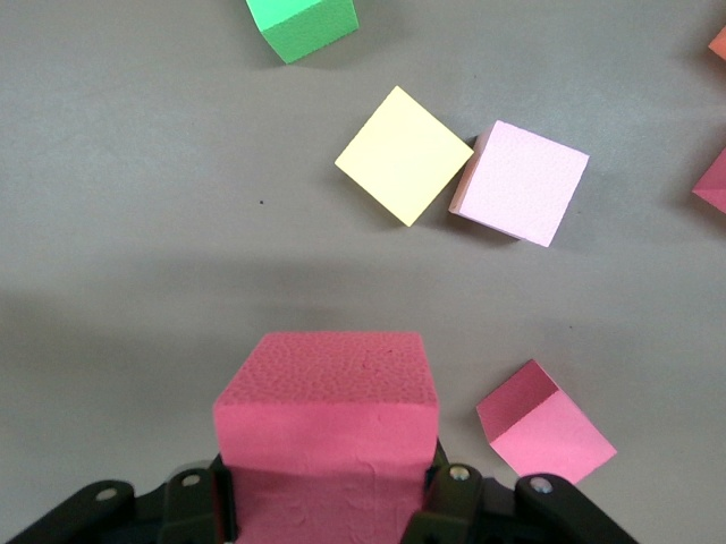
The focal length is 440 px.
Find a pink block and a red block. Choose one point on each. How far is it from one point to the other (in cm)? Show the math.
Pink block: pixel (521, 181), depth ~ 26.4 cm
Red block: pixel (329, 436), depth ~ 11.8 cm
Gap across the image ~ 14.3 cm
Depth gap = 26.4 - 11.8 = 14.6 cm
Distance = sqrt(gap across the image**2 + depth gap**2) = sqrt(14.3**2 + 14.6**2) = 20.4 cm
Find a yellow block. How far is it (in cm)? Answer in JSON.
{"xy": [402, 155], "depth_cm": 26.9}
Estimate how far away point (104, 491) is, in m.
0.105
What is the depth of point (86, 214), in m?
0.355
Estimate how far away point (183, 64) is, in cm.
33.2
